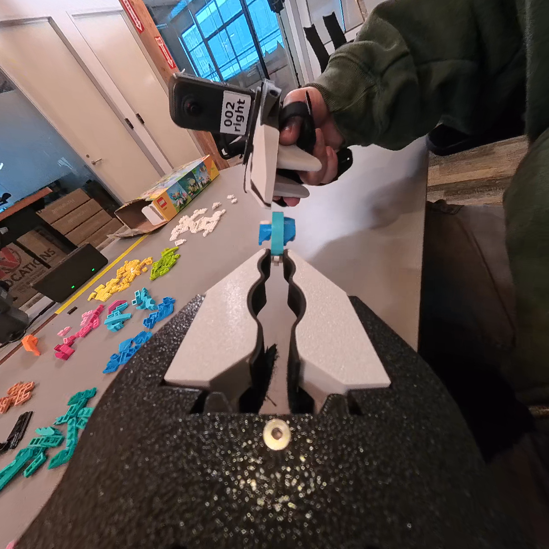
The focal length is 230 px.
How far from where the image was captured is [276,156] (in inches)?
6.69

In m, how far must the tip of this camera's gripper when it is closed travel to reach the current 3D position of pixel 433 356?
0.237

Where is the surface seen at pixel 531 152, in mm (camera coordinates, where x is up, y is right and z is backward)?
(89, 188, -169)

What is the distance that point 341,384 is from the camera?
0.064m

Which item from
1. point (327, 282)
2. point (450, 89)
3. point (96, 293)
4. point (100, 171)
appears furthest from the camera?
point (100, 171)

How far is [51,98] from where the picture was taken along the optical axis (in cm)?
299.2

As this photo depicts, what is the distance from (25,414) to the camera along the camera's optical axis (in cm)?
25.9

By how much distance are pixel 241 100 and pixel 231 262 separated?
0.617 feet

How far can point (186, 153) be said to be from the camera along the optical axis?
467.5cm

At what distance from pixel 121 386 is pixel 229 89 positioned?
27.5cm

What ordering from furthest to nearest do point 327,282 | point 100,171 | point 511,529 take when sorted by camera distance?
point 100,171, point 327,282, point 511,529

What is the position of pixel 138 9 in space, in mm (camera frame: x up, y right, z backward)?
(2933, -1507, -2547)

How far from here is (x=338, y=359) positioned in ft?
0.229

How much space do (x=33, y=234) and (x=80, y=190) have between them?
2.693ft

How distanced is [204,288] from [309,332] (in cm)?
25.1

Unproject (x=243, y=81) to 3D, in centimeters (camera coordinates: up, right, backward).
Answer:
(412.6, -67.1, -493.5)

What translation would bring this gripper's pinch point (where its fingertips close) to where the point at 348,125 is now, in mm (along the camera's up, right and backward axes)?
(145, 80, -96)

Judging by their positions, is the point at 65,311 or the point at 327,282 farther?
the point at 65,311

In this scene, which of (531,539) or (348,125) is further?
(348,125)

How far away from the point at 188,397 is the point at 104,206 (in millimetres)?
4469

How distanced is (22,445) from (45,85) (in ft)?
15.110

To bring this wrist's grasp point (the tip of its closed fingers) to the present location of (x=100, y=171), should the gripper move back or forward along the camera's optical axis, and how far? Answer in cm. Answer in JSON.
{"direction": "forward", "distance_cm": 331.0}

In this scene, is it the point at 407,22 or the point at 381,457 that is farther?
the point at 407,22

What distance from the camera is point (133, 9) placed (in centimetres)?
251.8

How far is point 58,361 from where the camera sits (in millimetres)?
318

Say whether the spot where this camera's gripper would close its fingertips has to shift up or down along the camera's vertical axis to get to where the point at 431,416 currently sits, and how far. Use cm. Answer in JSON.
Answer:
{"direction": "down", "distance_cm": 5.0}

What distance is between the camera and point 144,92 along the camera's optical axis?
12.978 ft
